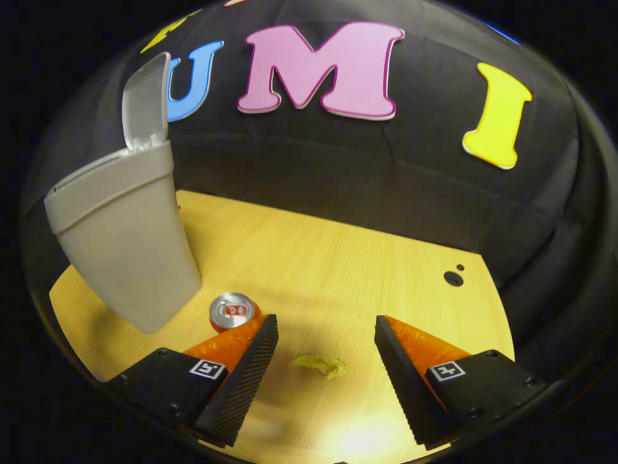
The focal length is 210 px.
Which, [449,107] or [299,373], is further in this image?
[449,107]

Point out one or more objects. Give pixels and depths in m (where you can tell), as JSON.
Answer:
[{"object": "pop can", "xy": [233, 310]}, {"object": "crumpled paper", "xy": [320, 366], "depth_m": 0.231}, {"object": "grey garbage bin", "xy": [125, 257]}, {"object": "worktop", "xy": [318, 257], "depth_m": 0.446}]

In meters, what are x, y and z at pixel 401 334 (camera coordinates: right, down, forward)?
(0.058, 0.073, 0.105)

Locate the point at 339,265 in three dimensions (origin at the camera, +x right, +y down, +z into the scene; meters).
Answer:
(0.065, 0.081, 0.426)

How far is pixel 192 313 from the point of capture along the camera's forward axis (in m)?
0.29

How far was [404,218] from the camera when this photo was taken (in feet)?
1.61

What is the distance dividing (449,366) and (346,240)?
455mm

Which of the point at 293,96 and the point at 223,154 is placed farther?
the point at 223,154

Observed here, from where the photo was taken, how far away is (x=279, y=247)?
18.38 inches

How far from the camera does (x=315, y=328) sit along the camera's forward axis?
0.29 metres

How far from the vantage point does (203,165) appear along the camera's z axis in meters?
0.56

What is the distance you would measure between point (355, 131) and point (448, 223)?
0.35 metres

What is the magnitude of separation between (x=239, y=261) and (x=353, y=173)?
33.9 cm

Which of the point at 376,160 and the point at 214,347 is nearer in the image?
the point at 214,347

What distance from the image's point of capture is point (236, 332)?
0.371 feet

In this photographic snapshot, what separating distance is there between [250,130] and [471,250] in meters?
0.73

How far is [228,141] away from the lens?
47.2cm

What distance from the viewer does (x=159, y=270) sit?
232mm
